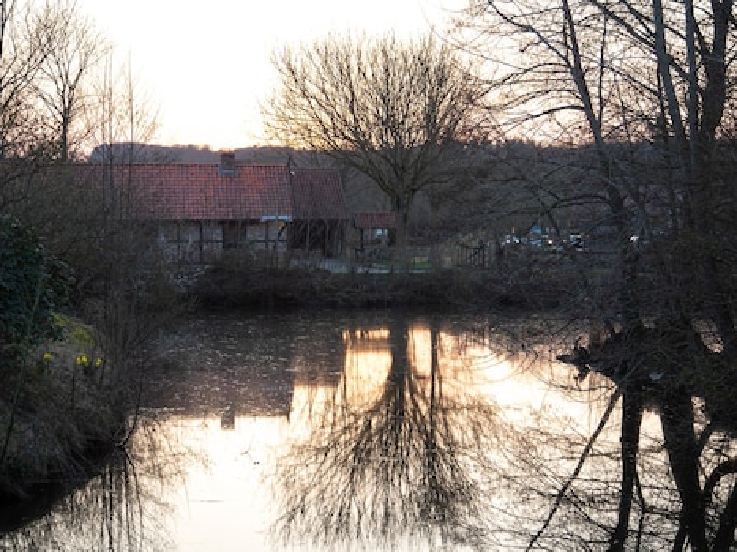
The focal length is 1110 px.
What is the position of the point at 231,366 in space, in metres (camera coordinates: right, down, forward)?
(-2.25, 1.49, 18.20)

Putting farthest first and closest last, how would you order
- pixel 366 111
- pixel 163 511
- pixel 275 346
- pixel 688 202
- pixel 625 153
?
pixel 366 111 > pixel 275 346 > pixel 625 153 > pixel 688 202 > pixel 163 511

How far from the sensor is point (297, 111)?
3752 cm

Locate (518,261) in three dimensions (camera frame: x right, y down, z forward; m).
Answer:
(2.20, -0.22, 16.16)

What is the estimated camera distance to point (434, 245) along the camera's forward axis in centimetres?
3130

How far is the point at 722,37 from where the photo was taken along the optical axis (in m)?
12.9

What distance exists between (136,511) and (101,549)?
110 centimetres

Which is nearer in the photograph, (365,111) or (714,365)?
(714,365)

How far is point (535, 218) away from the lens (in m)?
15.8

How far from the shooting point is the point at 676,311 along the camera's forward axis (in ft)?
41.1

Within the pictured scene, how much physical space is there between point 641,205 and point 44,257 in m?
7.12

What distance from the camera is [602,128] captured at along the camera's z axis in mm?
14918

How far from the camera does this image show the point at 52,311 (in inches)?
468

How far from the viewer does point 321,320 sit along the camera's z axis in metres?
26.7

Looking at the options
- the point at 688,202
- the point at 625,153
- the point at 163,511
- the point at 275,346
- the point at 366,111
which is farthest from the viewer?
the point at 366,111

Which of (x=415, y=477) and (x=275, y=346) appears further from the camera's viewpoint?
(x=275, y=346)

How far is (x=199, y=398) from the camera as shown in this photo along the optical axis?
14961 mm

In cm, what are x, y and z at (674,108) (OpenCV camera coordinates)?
(361, -198, 1297)

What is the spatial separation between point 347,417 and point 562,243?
390 cm

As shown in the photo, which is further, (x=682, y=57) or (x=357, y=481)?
(x=682, y=57)

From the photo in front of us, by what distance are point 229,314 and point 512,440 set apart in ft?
53.5

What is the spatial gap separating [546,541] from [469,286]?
21.1 m

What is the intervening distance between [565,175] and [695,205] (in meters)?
4.72
